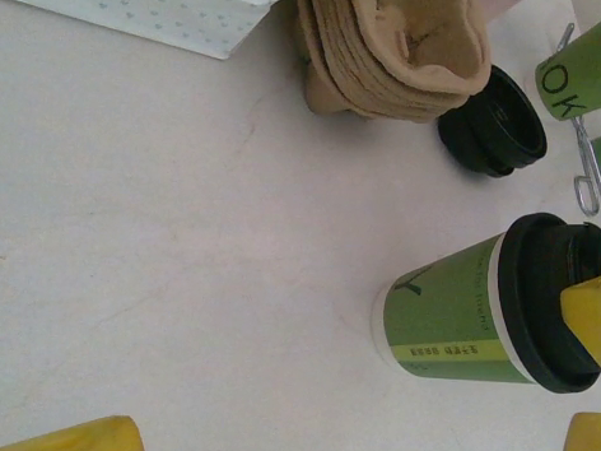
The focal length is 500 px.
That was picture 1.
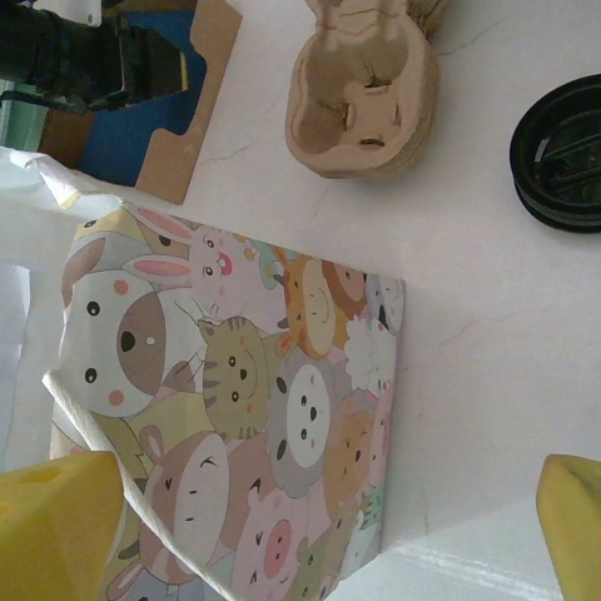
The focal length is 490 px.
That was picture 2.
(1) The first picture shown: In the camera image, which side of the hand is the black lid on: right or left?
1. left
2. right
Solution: 2. right
